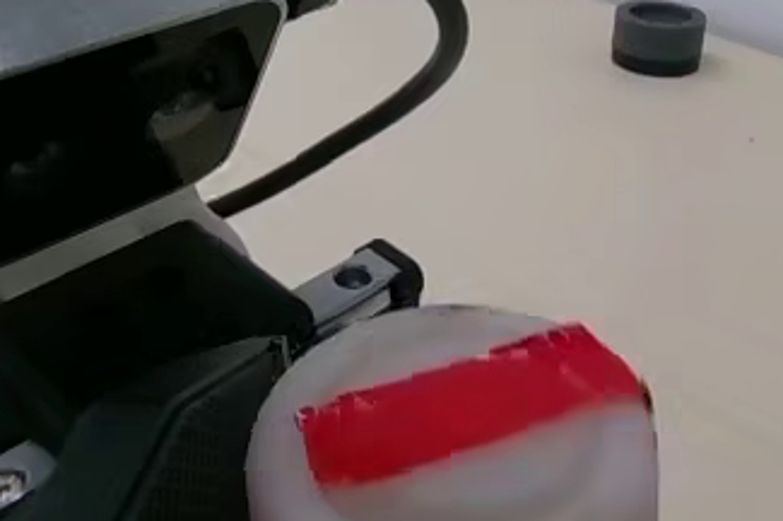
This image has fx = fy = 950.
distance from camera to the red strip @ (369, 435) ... 9 cm
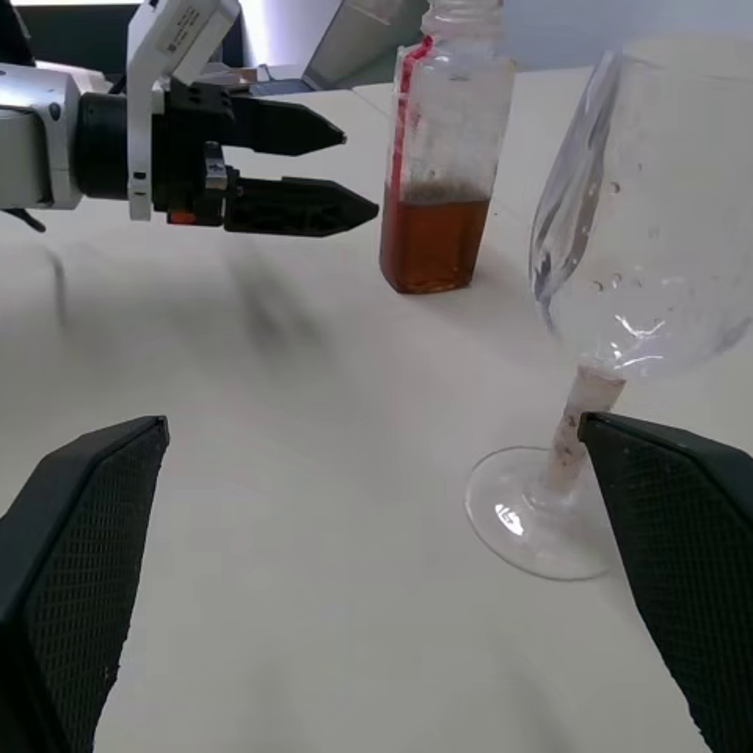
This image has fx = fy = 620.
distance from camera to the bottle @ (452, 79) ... 30 cm
